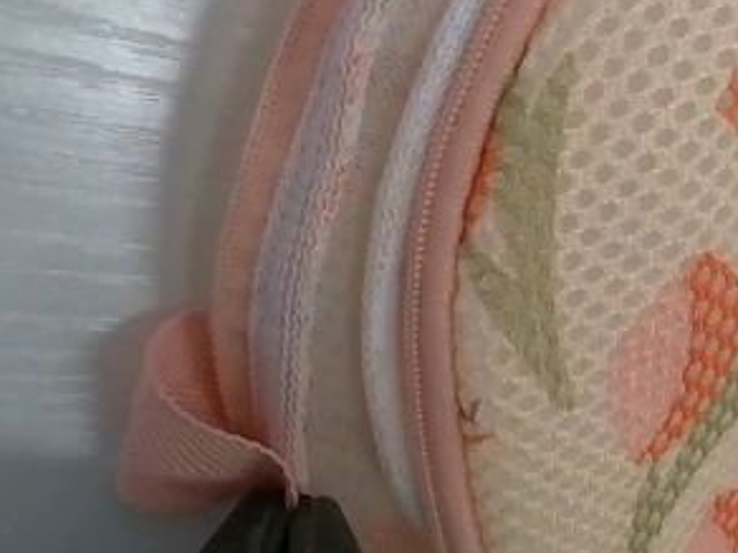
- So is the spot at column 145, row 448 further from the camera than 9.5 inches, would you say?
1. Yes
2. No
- 2
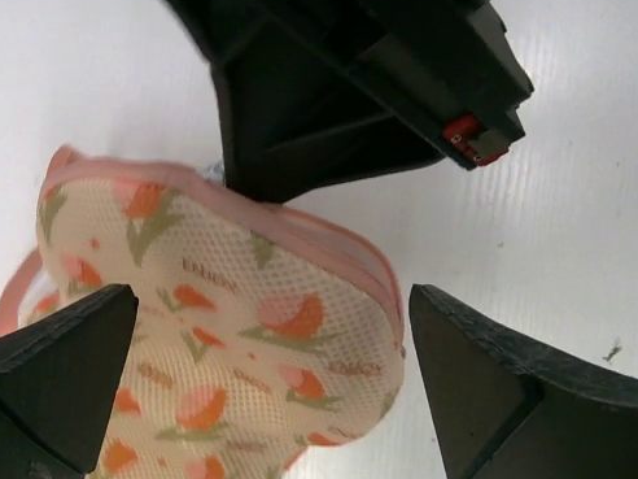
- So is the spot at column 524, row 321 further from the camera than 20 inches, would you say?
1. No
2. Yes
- 1
